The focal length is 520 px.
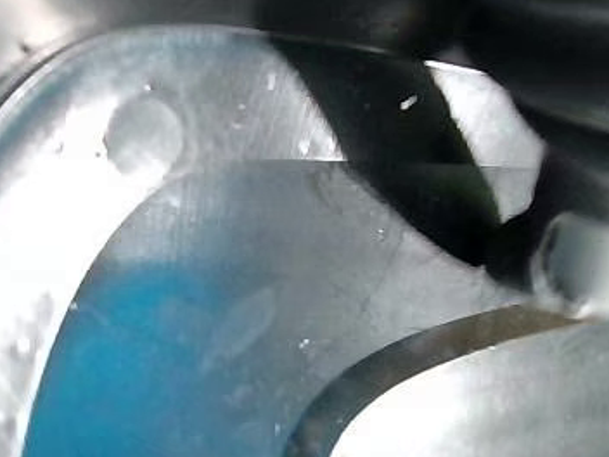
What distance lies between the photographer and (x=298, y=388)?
0.269ft

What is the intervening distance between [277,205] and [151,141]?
0.079ft

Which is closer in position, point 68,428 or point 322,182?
point 68,428

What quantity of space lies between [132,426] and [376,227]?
0.05m

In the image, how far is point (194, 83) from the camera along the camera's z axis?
75 mm

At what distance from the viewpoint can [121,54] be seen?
67 mm

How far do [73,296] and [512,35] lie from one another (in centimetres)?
6.4

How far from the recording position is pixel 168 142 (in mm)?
76

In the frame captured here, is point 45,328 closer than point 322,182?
Yes

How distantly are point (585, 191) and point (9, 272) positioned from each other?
2.82 inches

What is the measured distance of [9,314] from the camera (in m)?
0.06

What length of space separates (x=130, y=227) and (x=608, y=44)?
6.3 centimetres

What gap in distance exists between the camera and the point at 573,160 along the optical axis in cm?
6.4

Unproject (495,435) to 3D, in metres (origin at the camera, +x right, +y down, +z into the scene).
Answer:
(0.034, 0.037, 0.095)

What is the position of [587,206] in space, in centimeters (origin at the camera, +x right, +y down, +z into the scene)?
(3.6, -0.3, 6.7)

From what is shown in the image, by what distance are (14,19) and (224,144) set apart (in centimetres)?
3.3

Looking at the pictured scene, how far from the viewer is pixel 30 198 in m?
0.06

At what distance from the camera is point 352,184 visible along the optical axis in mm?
92

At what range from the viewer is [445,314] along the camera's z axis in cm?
8.9

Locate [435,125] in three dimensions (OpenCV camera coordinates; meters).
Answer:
(0.022, -0.018, 0.088)
